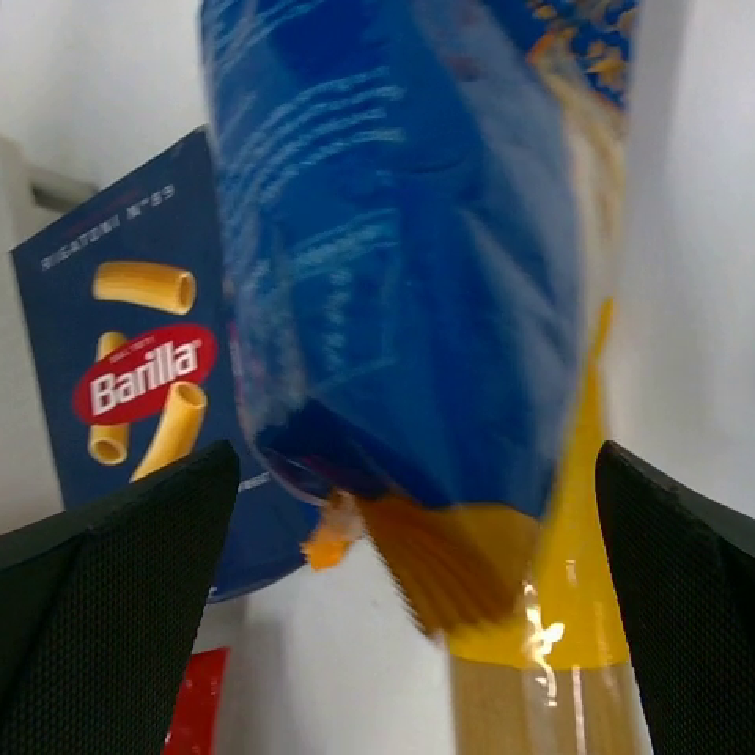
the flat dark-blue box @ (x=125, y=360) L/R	Left
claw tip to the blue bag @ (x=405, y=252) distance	5 cm
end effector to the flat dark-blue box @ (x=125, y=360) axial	11 cm
